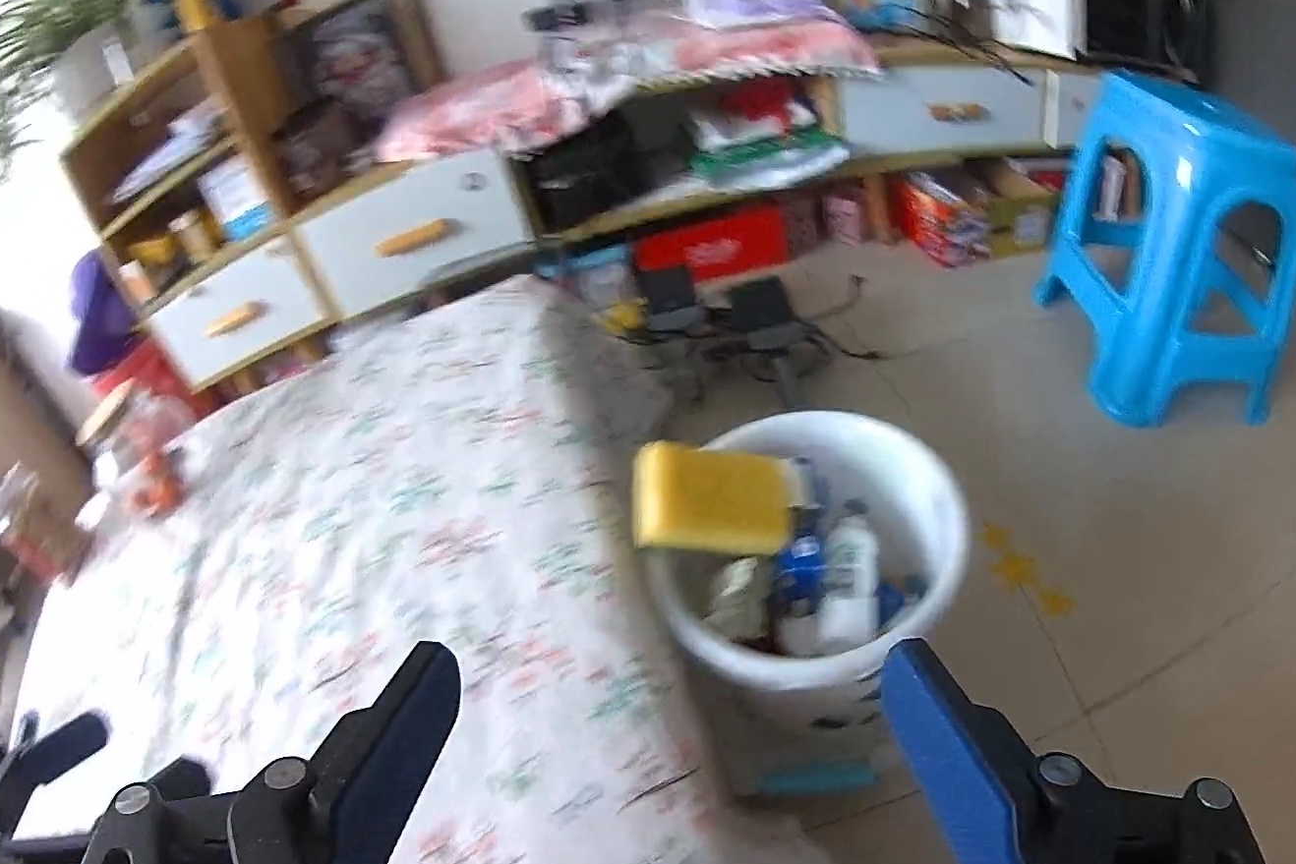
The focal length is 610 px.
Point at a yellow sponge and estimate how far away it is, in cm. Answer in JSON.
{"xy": [714, 497], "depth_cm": 35.0}
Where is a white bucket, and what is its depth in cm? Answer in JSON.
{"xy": [950, 522], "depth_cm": 31.6}
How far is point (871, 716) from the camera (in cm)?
38.2
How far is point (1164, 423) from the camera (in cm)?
68.6
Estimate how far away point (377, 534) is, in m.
0.39
